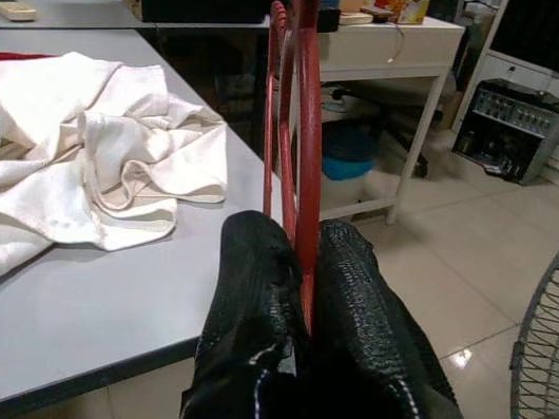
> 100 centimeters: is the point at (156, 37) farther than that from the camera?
no
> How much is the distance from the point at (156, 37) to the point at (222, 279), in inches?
approx. 34.7 inches
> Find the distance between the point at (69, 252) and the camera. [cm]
approx. 27.6 centimeters
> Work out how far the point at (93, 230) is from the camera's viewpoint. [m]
approx. 0.283 meters
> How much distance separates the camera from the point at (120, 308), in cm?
approx. 24.8 centimeters
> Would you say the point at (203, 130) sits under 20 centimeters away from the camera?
no
